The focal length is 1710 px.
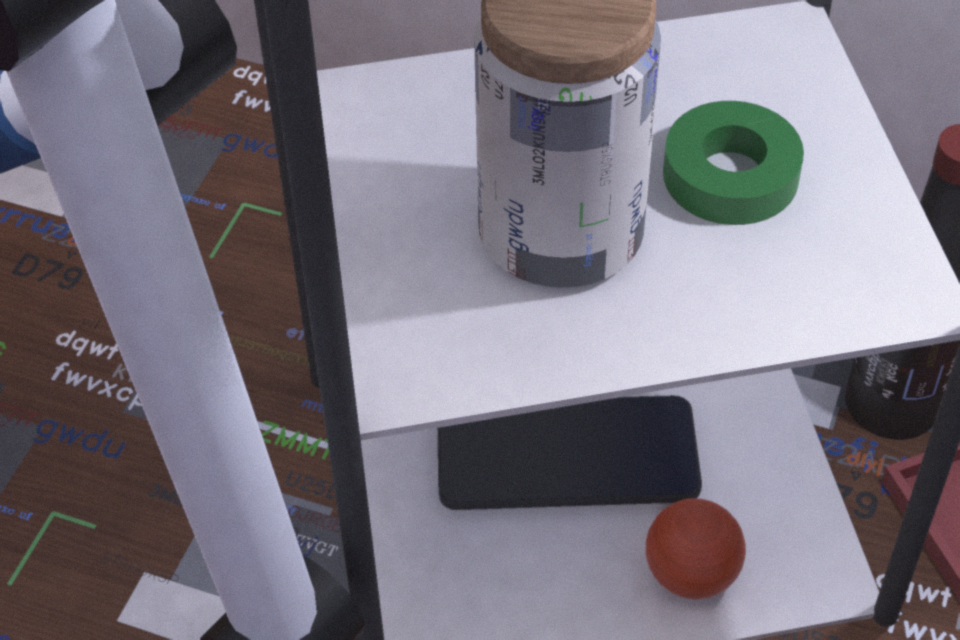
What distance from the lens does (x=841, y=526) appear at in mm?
1026

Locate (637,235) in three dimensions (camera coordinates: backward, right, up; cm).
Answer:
(-80.3, 7.4, 4.0)

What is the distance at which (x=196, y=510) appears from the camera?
0.707 m

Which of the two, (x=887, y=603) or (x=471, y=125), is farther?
(x=887, y=603)

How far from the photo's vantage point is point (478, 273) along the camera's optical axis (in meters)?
0.815

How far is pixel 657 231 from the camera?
83.0 cm

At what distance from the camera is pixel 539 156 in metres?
0.736

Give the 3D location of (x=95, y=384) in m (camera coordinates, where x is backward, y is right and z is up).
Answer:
(-1.109, -0.249, -0.042)

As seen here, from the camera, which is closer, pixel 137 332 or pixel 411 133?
pixel 137 332

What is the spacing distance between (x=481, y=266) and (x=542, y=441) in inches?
10.40

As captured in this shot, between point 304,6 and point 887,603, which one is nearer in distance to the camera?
point 304,6

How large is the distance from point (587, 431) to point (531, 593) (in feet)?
0.381

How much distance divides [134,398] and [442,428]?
203mm

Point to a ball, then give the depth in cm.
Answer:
(695, 548), 95.6 cm

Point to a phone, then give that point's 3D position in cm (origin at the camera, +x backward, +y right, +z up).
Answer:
(573,456), at (-105.1, 5.7, -8.4)

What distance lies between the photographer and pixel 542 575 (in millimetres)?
1008

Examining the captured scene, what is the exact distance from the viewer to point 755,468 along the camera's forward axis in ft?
3.457

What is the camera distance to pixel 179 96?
68.9cm

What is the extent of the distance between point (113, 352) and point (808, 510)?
459 millimetres
